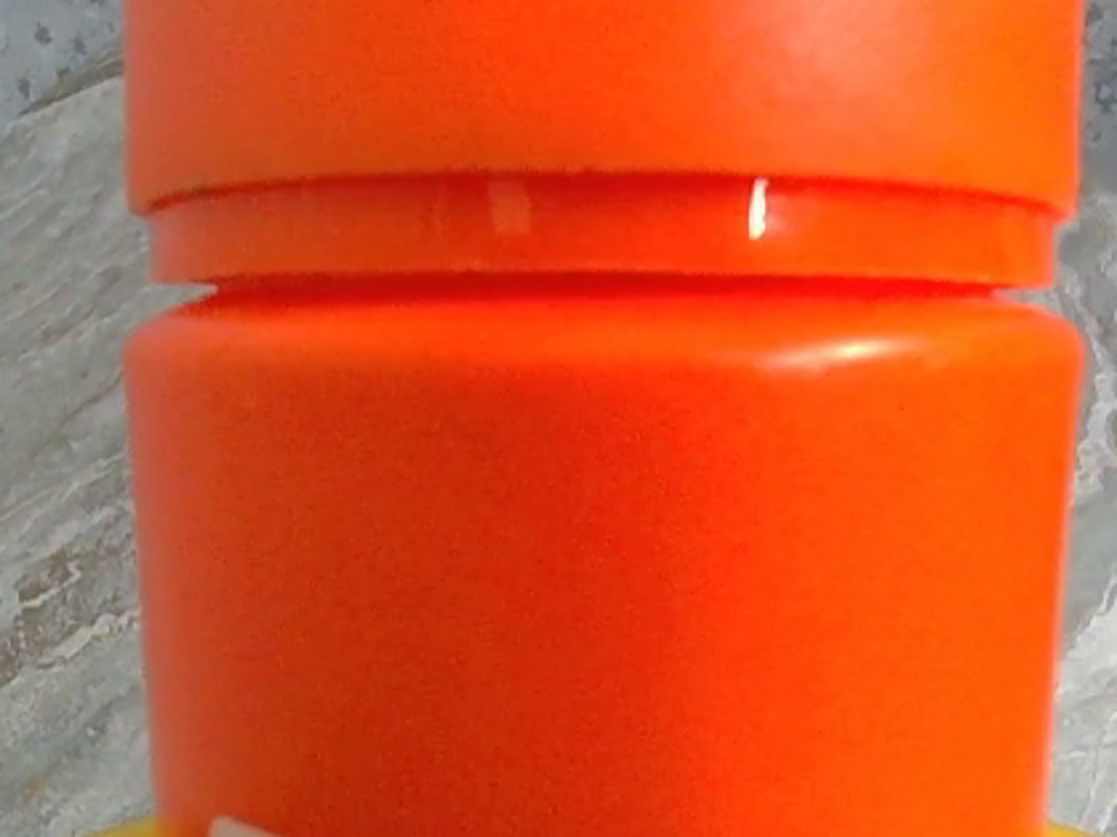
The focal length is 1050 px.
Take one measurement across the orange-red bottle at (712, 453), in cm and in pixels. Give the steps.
True span ≈ 4.8 cm
Edges: (134, 453), (1067, 453)
Apparent span = 1067 − 134 = 933 px
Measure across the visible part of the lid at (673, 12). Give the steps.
True span ≈ 4.9 cm
Edges: (129, 11), (1080, 14)
Apparent span = √((1080 − 129)² + (14 − 11)²) = 951 px
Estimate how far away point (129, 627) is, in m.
0.375
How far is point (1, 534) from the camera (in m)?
0.400
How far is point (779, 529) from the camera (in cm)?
4.5
